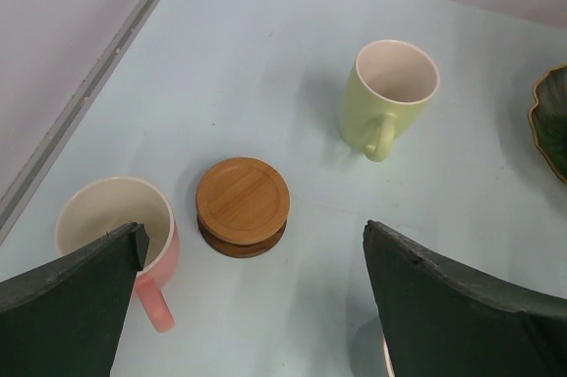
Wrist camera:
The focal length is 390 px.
If the yellow-green mug at (393, 81) is going to bump into the pink mug at (111, 202) by moving sideways, it has to move which way in the picture, right or left?
Left
If x runs from the photo's left edge rightward, is the pink mug at (111, 202)'s x minus the yellow-green mug at (393, 81)'s x positive?
No
